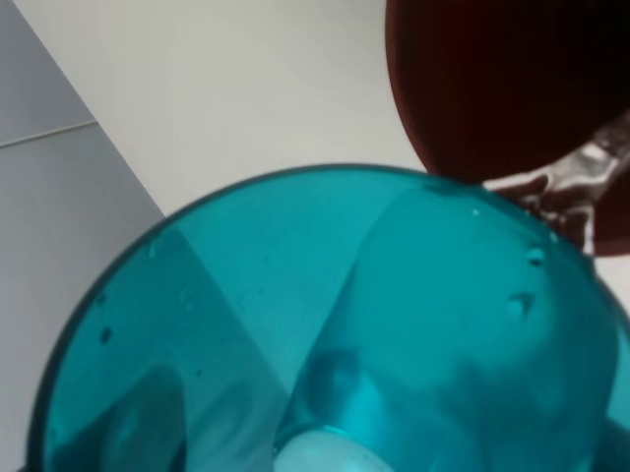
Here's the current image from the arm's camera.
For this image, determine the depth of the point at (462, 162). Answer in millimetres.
approx. 144mm
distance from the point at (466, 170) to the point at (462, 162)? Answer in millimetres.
approx. 2mm
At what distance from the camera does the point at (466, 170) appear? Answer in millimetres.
approx. 145mm
